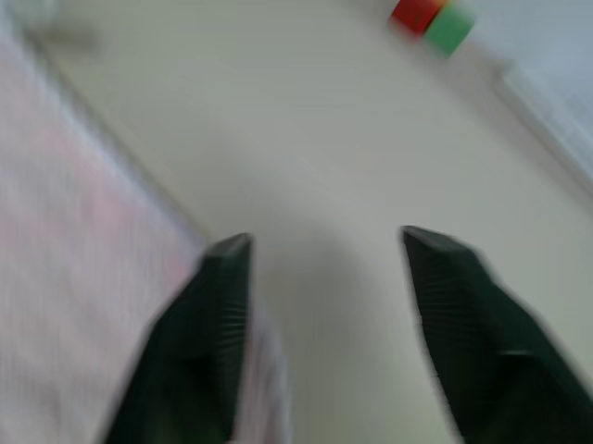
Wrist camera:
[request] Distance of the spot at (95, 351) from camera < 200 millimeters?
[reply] Yes.
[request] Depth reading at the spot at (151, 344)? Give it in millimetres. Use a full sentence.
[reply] From the lens, the spot at (151, 344) is about 66 millimeters away.
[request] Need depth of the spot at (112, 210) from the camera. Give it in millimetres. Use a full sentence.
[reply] The camera sees the spot at (112, 210) at a depth of 154 millimeters.
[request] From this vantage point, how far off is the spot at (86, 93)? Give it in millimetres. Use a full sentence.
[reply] The z-distance from the camera to the spot at (86, 93) is 183 millimeters.
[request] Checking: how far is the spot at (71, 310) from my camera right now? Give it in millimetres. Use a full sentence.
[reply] Along the camera's viewing axis, the spot at (71, 310) is 128 millimeters out.
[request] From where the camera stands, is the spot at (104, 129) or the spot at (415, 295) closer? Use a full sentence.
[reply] Comparing the spot at (104, 129) and the spot at (415, 295), the smaller distance from the camera belongs to the spot at (415, 295).
